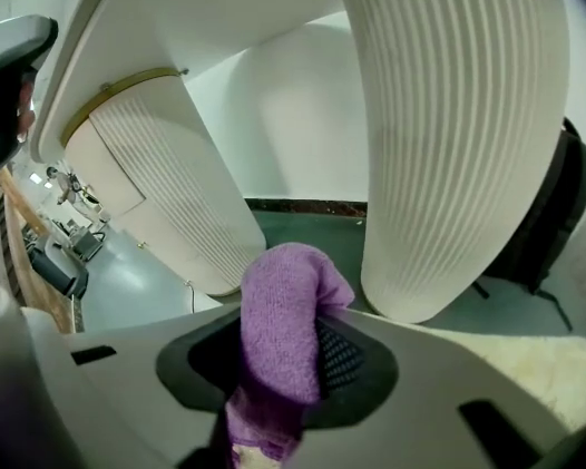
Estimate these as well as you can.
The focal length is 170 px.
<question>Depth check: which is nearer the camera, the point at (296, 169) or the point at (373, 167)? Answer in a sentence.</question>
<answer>The nearer to the camera, of the point at (296, 169) and the point at (373, 167), is the point at (373, 167).</answer>
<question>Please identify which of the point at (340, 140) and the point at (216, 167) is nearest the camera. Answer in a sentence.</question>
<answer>The nearer to the camera, of the point at (340, 140) and the point at (216, 167), is the point at (216, 167).</answer>
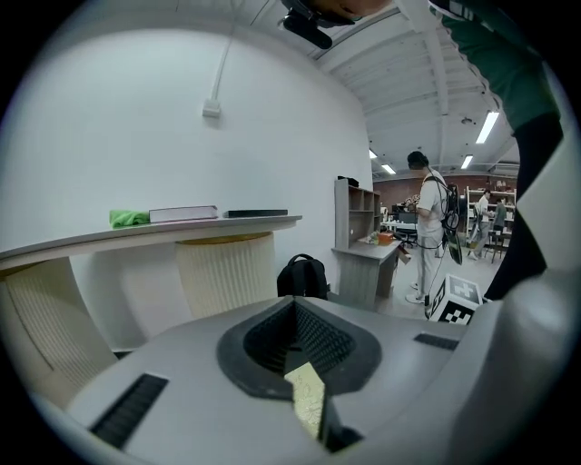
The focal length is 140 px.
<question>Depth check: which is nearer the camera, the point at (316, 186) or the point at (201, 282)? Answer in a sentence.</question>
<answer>The nearer to the camera, of the point at (316, 186) and the point at (201, 282), is the point at (201, 282).</answer>
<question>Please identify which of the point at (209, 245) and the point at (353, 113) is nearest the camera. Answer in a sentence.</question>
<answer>The nearer to the camera, of the point at (209, 245) and the point at (353, 113), is the point at (209, 245).</answer>
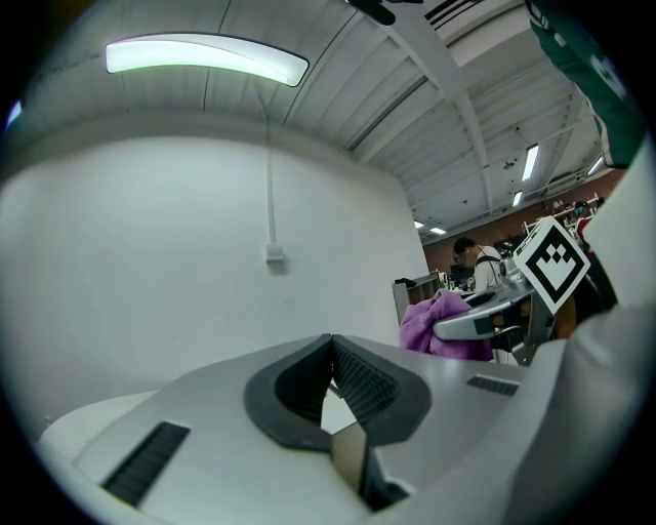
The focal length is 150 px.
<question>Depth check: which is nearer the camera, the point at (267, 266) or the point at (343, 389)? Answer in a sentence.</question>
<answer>The nearer to the camera, of the point at (267, 266) and the point at (343, 389), is the point at (343, 389).</answer>
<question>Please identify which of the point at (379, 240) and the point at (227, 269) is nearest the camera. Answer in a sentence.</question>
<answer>The nearer to the camera, of the point at (379, 240) and the point at (227, 269), is the point at (227, 269).</answer>
